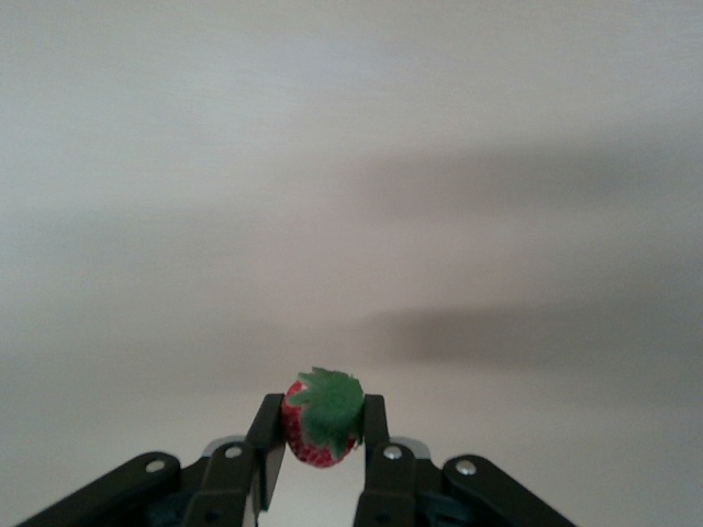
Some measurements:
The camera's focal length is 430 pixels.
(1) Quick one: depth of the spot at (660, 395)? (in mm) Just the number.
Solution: 223
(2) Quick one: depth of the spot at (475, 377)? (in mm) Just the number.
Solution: 235
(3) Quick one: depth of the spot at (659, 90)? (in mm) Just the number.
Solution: 180
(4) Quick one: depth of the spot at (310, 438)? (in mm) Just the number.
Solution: 135
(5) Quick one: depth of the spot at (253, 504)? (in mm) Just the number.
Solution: 112
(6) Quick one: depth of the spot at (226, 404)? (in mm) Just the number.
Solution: 265
